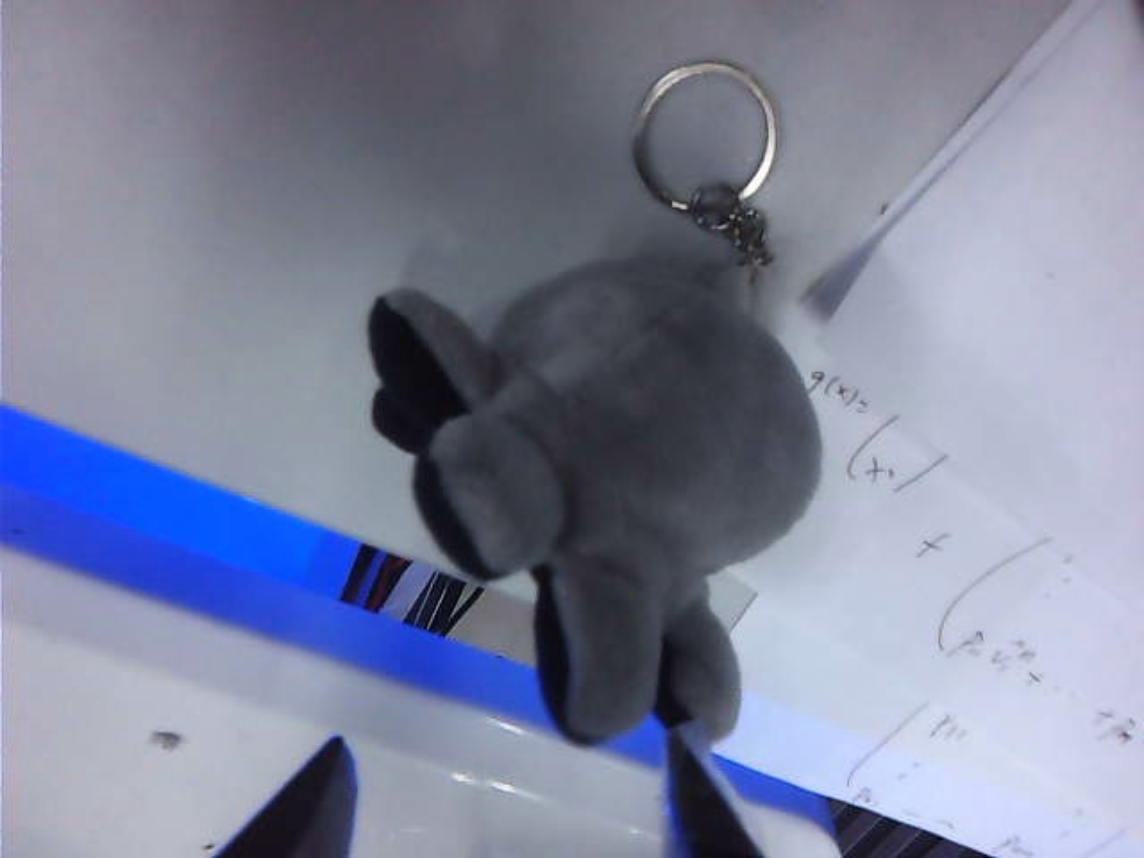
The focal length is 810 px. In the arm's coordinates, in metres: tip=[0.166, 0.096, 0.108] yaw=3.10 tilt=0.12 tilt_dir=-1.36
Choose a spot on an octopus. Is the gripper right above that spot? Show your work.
Octopus: at (617, 463)
Where the gripper would land: (514, 696)
Gap right in the picture ≈ 0.012 m
Gap up in the picture ≈ 0.024 m
Picture right, in the arm's axes = (cos(yaw), sin(yaw)) = (cos(3.10), sin(3.10)) = (-0.999, 0.042)
Picture up, in the arm's axes = (-sin(yaw), cos(yaw)) = (-0.042, -0.999)
Move = gap right * picture right + gap up * picture up = 0.012 * (-0.999, 0.042) + 0.024 * (-0.042, -0.999) = (-0.013, -0.023) m
Goal = tip + move = (0.166, 0.096) + (-0.013, -0.023) = (0.153, 0.073) m
Distance to move = sqrt((-0.013)^2 + (-0.023)^2) = 0.026 m
Lined up (within 0.02 m)? 0.026 >= 0.02, so no
